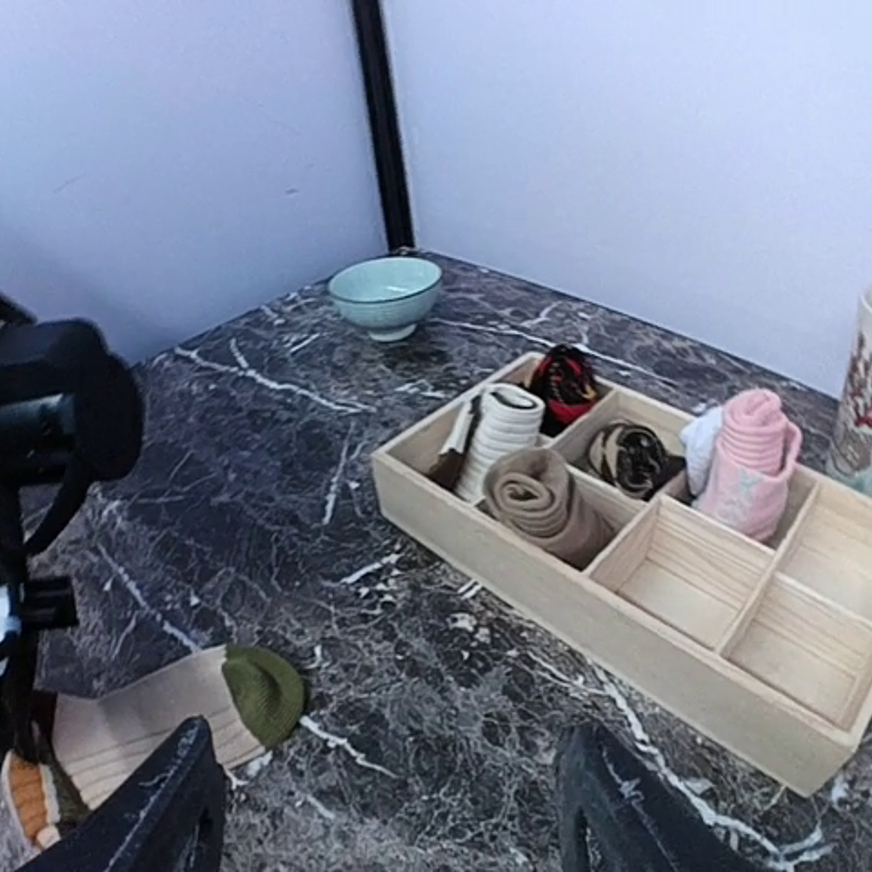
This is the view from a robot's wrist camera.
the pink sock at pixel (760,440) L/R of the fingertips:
right
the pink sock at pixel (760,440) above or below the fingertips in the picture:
above
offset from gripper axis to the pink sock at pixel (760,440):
178 millimeters right / 30 millimeters down
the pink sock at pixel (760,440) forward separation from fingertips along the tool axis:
180 millimeters
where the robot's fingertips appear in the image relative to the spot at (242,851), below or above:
above
